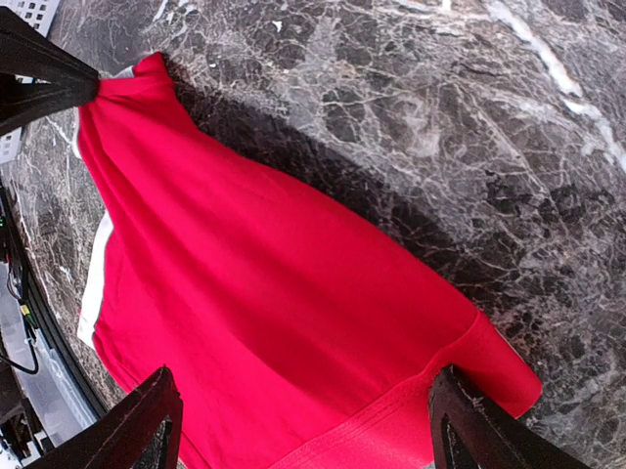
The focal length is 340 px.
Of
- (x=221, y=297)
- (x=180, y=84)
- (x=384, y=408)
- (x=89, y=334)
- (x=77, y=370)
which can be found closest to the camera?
(x=384, y=408)

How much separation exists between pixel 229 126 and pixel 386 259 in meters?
0.082

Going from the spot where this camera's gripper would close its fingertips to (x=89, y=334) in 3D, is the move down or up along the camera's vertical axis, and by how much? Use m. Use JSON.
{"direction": "down", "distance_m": 0.028}

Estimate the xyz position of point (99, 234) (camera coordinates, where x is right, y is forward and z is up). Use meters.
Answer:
(-0.133, 0.190, 0.001)

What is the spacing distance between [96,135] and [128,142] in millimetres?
41

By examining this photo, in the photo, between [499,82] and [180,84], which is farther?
[180,84]

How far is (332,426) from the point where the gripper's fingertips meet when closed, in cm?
2.3

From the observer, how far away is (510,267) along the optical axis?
3.31 inches

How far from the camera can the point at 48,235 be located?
0.848ft

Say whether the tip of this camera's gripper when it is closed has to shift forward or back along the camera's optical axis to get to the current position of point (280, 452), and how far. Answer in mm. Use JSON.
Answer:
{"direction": "forward", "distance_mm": 30}

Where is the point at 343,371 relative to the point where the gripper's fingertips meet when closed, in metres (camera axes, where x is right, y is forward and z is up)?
(0.013, 0.009, 0.007)

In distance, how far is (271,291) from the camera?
11.1 centimetres

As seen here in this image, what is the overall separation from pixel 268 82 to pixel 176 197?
58 millimetres

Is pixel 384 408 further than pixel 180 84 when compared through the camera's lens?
No

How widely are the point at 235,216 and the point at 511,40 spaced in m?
0.107

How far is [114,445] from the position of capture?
0.179ft

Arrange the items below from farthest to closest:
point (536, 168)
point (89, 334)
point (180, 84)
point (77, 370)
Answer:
point (77, 370), point (89, 334), point (180, 84), point (536, 168)

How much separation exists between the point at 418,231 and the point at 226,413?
0.116 m

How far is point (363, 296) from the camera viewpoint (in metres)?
0.097

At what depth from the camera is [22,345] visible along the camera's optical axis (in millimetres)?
419

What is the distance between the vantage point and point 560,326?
7.7 centimetres

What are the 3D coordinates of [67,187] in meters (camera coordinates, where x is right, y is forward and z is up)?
(-0.191, 0.222, 0.038)

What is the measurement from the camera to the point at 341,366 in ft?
0.335

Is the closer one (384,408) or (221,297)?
(384,408)

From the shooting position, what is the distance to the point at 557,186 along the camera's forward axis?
75 mm

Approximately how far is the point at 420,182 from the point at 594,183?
0.176 ft

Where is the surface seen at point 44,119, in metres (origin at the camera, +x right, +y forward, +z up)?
(-0.256, 0.249, 0.114)
